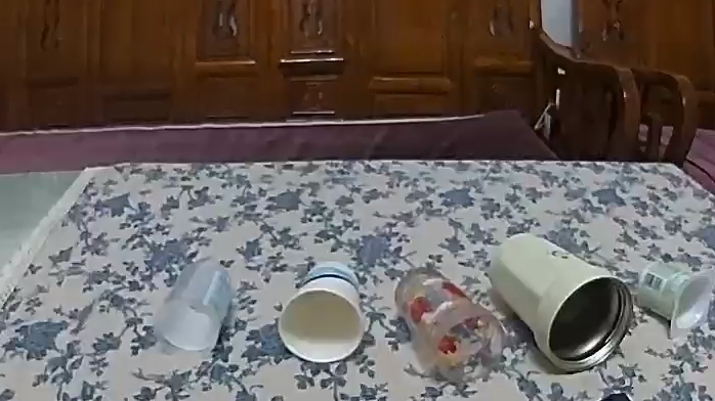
Reading the objects left to right like words in a sentence, does the white paper cup located at 321,314 come after or before the small white cup located at 678,292?
1: after
2: before
Answer: 2
If every pixel's x is replaced by the image width minus x, which side of the small white cup located at 678,292 does the white paper cup located at 321,314 land on, right or left?
1: right
2: left
Answer: 1
